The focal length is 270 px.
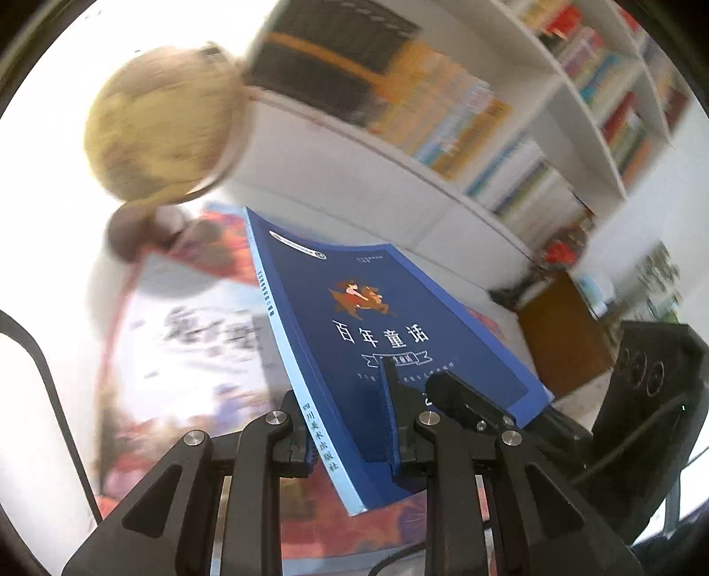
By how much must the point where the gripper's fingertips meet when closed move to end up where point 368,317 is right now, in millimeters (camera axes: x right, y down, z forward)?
(11, -21, 43)

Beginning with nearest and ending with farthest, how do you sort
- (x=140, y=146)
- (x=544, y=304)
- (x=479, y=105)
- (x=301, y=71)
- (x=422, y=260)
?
(x=140, y=146) → (x=301, y=71) → (x=479, y=105) → (x=422, y=260) → (x=544, y=304)

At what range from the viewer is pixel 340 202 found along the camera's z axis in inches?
20.54

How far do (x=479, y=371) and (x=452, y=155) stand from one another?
49.8 centimetres

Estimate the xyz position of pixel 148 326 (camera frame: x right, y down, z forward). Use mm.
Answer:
(-194, 29, 207)

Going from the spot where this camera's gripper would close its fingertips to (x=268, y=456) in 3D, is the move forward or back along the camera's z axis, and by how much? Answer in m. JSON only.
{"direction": "back", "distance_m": 0.070}

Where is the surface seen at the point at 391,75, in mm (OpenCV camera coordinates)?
(70, -390, 362)

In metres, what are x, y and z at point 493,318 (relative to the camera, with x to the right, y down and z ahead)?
(0.384, 0.061, 0.668)

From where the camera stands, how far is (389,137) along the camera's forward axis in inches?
18.16

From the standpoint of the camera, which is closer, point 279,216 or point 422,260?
point 279,216

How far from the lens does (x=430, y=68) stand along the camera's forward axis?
346mm

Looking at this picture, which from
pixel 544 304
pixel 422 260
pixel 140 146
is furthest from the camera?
pixel 544 304

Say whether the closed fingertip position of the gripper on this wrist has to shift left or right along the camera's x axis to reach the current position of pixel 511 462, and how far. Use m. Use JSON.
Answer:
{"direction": "right", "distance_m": 0.042}

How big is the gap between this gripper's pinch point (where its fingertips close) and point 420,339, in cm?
6.3

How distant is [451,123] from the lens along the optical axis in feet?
1.427

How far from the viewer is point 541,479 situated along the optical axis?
0.148 feet

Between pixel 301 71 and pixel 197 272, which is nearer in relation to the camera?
pixel 197 272

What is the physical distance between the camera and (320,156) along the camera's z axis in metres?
0.443

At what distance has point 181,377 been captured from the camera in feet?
0.628

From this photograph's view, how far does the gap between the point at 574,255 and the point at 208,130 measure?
90.3cm

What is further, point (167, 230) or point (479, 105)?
point (479, 105)

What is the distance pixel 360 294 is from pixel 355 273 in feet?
0.101

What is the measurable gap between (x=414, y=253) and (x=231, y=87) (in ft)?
1.761

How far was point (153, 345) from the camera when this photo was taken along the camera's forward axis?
0.197 metres

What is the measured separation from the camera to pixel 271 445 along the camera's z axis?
0.066m

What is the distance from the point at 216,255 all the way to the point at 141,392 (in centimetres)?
20.7

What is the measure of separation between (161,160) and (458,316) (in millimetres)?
276
